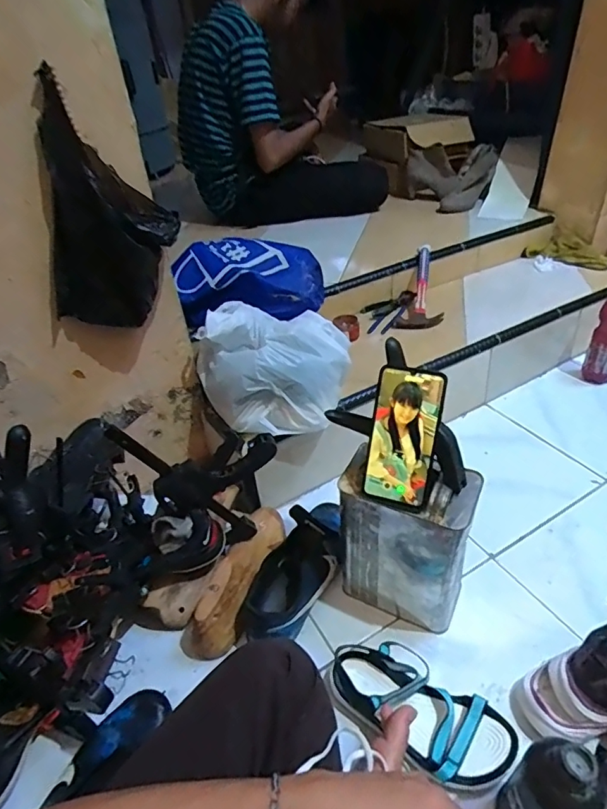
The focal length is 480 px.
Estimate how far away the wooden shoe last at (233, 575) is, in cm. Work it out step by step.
Opposite edges: (271, 508), (198, 660)
Real size across the line of sight ≈ 26.5 cm
Size in the image = sqrt((271 - 198)^2 + (660 - 508)^2) = 169 px
Distance = focal length * real size / size in the image = 480 * 26.5 / 169 = 75.3 cm
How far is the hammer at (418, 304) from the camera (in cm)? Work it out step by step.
Opposite edges: (429, 247), (402, 329)
Real size across the line of sight ≈ 20.9 cm
Size in the image = sqrt((429 - 402)^2 + (329 - 247)^2) = 86 px
Distance = focal length * real size / size in the image = 480 * 20.9 / 86 = 116.7 cm
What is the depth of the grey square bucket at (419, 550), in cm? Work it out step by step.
Opposite edges: (466, 468), (427, 630)
Real size across the line of sight ≈ 23.1 cm
Size in the image = sqrt((466 - 427)^2 + (630 - 468)^2) = 167 px
Distance = focal length * real size / size in the image = 480 * 23.1 / 167 = 66.4 cm
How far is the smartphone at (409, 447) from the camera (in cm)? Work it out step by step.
Opposite edges: (414, 370), (393, 504)
Real size across the line of sight ≈ 16.2 cm
Size in the image = sqrt((414 - 393)^2 + (504 - 370)^2) = 136 px
Distance = focal length * real size / size in the image = 480 * 16.2 / 136 = 57.2 cm
